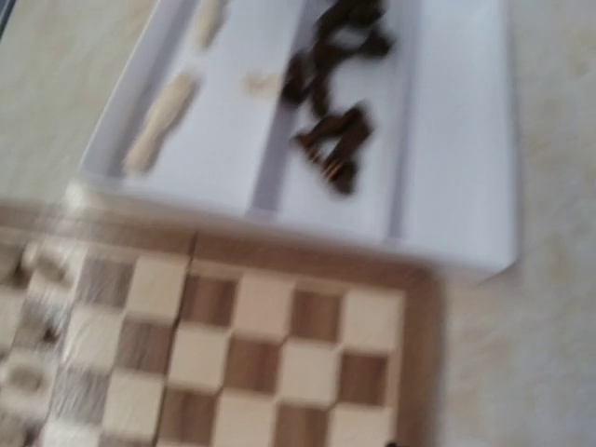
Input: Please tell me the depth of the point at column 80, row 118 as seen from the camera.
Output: About 12.5 inches.
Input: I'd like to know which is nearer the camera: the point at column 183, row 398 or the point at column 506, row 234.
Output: The point at column 183, row 398.
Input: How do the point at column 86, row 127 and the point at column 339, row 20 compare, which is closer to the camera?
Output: The point at column 86, row 127.
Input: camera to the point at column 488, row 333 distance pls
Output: About 11.3 inches.
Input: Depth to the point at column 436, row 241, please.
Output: About 12.0 inches.
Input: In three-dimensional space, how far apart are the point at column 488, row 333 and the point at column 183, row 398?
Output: About 7.5 inches.
